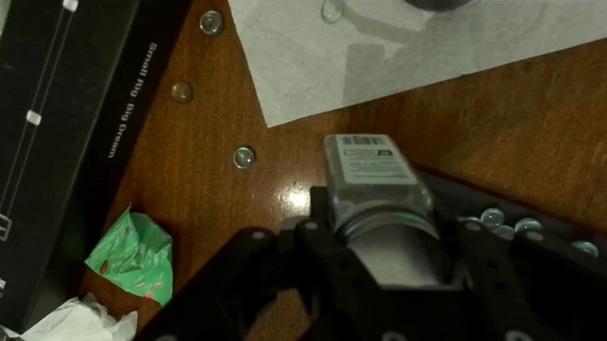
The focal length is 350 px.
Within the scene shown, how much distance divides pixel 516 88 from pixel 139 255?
1.125ft

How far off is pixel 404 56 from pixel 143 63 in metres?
0.200

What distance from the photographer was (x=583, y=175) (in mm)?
275

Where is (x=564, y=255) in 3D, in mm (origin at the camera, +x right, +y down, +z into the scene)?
(80, 26, 108)

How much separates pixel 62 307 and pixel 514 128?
43.6cm

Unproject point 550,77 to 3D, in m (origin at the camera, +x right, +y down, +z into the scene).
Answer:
(0.186, -0.071, 0.264)

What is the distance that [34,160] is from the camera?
259mm

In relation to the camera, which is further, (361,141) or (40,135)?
(40,135)

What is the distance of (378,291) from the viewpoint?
0.281 ft

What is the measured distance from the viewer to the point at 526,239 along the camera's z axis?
11.6 centimetres

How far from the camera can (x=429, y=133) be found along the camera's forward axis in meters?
0.284

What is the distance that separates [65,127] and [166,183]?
94 millimetres

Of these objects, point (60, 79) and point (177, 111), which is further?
point (177, 111)

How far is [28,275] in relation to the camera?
28.0 centimetres

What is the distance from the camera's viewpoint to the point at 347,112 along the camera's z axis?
0.946ft

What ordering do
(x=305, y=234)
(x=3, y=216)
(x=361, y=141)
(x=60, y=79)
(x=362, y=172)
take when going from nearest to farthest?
1. (x=305, y=234)
2. (x=362, y=172)
3. (x=361, y=141)
4. (x=60, y=79)
5. (x=3, y=216)

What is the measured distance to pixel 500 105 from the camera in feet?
0.893

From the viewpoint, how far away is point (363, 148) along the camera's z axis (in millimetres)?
176

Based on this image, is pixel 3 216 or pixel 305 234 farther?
pixel 3 216

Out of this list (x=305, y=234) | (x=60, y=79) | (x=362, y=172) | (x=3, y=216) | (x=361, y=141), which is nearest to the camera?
(x=305, y=234)

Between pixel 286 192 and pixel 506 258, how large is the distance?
0.222 metres

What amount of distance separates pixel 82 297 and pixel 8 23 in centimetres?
25.7

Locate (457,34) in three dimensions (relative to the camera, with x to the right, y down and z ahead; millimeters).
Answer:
(115, -105, 265)
